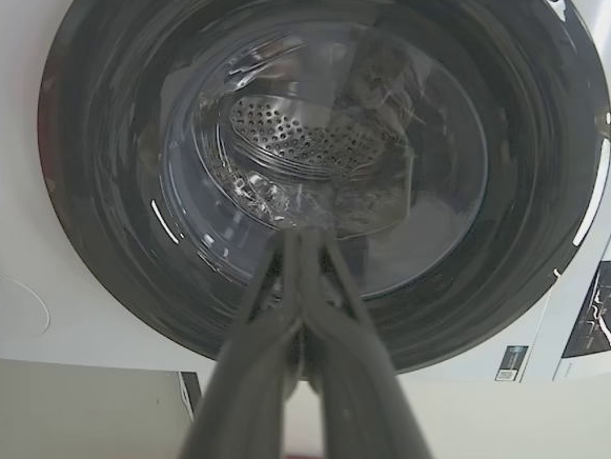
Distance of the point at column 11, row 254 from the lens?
57.8 centimetres
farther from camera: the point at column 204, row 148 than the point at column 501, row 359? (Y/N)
N
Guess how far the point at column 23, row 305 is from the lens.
63.1 centimetres
